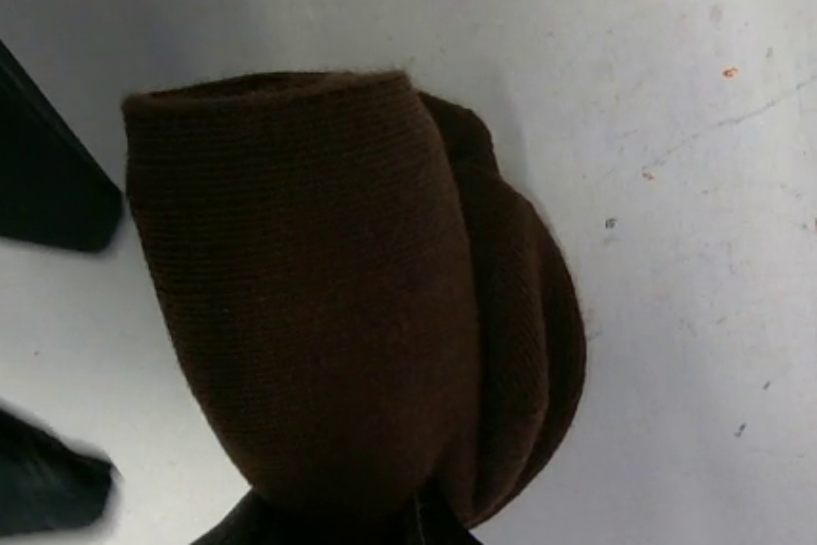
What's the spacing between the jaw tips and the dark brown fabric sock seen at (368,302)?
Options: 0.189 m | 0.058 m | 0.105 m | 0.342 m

0.058 m

